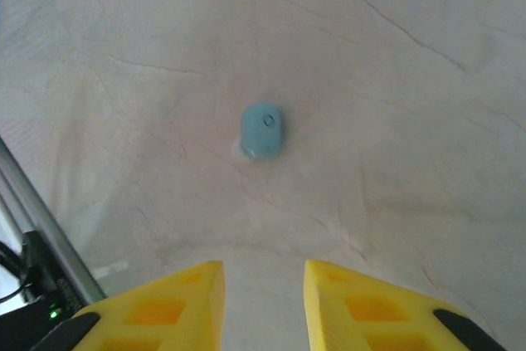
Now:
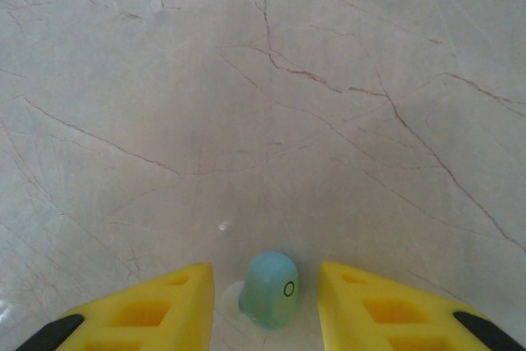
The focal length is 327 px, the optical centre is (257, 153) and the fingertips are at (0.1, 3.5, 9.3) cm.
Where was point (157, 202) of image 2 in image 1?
[192, 99]
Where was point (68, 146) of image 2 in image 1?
[137, 79]
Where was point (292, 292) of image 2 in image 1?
[273, 125]
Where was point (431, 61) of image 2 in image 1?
out of view
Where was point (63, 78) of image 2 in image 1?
[130, 32]
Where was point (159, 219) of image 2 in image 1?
[194, 110]
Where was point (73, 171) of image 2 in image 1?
[141, 95]
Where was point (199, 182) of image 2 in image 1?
[216, 75]
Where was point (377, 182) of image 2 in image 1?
[326, 34]
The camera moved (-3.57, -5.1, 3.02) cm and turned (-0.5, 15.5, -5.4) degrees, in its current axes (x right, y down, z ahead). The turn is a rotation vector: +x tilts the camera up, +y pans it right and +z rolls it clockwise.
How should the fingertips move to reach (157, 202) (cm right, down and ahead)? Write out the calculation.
In image 1: (192, 99)
Lens distortion: small
Without the rotation = (192, 99) rotated by (0.5, -15.5, 5.4) degrees = (99, 80)
Parallax in y = 80 - 202 = -122 px
Pixels from centre = 80 - 153 = -73 px
Depth = (focal length * move down - pixels from centre * move ahead) / parallax = (327 * (-5.1) - (-73) * 3.02) / (-122) = (-1667.7 - (-220.46)) / (-122) = -1447.24 / (-122) = 11.9 cm
Right of the camera = (x - centre x) * depth / focal length = (157 - 257) * 11.9 / 327 = -3.6 cm
Down from the camera = (y - centre y) * depth / focal length = (202 - 153) * 11.9 / 327 = 1.8 cm
From the fingertips = (right, down, depth) - fingertips = (-3.6, 1.8, 11.9) - (0.1, 3.5, 9.3) = (-3.7, -1.7, 2.6) cm
Between the fingers? no
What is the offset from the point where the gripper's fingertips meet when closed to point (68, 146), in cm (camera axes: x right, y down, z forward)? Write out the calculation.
In image 1: (137, 79)
Lens distortion: small
Without the rotation = (137, 79) rotated by (0.5, -15.5, 5.4) degrees = (32, 47)
Parallax in y = 47 - 146 = -99 px
Pixels from centre = 47 - 153 = -106 px
Depth = (focal length * move down - pixels from centre * move ahead) / parallax = (327 * (-5.1) - (-106) * 3.02) / (-99) = (-1667.7 - (-320.12)) / (-99) = -1347.58 / (-99) = 13.6 cm
Right of the camera = (x - centre x) * depth / focal length = (68 - 257) * 13.6 / 327 = -7.9 cm
Down from the camera = (y - centre y) * depth / focal length = (146 - 153) * 13.6 / 327 = -0.3 cm
From the fingertips = (right, down, depth) - fingertips = (-7.9, -0.3, 13.6) - (0.1, 3.5, 9.3) = (-8.0, -3.8, 4.3) cm
Between the fingers? no
